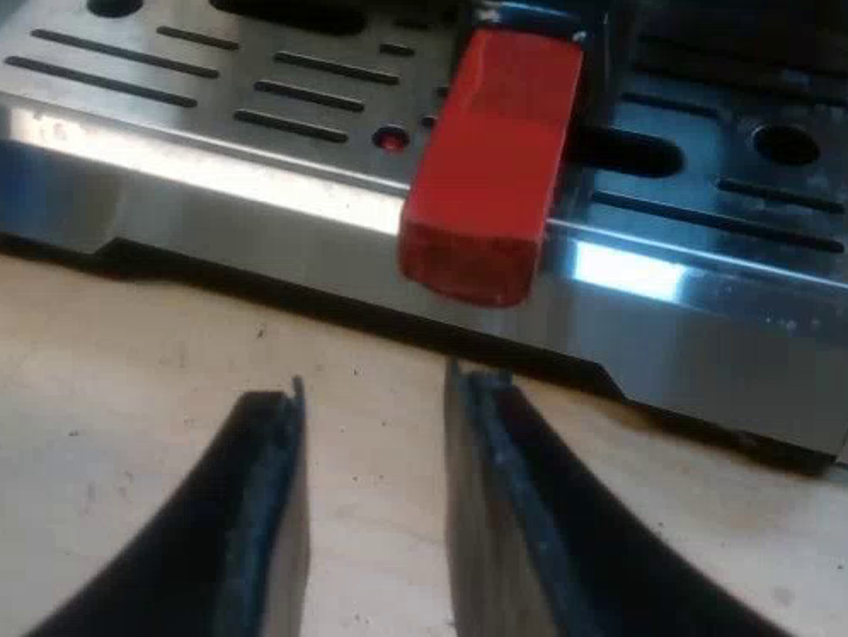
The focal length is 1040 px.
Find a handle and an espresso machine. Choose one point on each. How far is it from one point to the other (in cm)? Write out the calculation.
Handle: pixel (479, 201), depth: about 15.3 cm
Espresso machine: pixel (532, 84), depth: about 17.1 cm
Difference across the image: about 2.3 cm
Depth difference = 17.1 - 15.3 = 1.8 cm
Straight-line distance = sqrt(difference across the image^2 + depth difference^2) = sqrt(2.3^2 + 1.8^2) = 2.9 cm
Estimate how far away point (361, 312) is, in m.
0.327
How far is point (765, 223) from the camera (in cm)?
28.3
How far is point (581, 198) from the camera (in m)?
0.291
